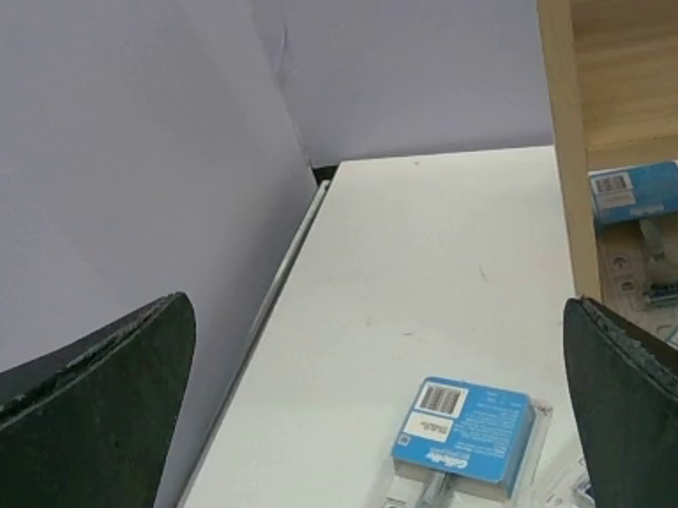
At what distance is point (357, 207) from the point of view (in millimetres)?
736

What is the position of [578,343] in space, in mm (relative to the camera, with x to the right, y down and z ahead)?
(48, 18, 135)

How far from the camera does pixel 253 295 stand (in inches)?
27.76

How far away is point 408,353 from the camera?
56.6 cm

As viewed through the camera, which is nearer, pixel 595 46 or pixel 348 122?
pixel 595 46

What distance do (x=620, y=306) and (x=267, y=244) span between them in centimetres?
36.4

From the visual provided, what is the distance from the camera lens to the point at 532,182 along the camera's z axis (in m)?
0.68

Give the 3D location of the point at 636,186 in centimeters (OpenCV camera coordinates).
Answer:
(26.3, -6.0, 59.0)

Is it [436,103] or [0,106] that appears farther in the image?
[436,103]

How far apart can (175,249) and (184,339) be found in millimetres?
462

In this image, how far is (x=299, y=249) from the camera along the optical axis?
726 mm

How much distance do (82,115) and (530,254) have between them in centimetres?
37.7

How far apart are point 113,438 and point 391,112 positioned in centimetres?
66.6

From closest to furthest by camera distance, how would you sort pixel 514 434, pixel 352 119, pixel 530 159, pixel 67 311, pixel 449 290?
pixel 514 434, pixel 67 311, pixel 449 290, pixel 530 159, pixel 352 119

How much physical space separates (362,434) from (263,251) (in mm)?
264

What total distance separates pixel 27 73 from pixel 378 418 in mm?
340

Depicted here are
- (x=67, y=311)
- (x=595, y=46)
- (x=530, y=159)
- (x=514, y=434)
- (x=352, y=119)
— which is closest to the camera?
(x=595, y=46)

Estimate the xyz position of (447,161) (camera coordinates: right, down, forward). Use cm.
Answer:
(11.9, -10.1, 74.6)

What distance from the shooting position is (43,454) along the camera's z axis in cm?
9.1

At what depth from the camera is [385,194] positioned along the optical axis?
737mm

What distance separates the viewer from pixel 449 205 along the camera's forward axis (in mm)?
691

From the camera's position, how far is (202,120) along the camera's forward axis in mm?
633
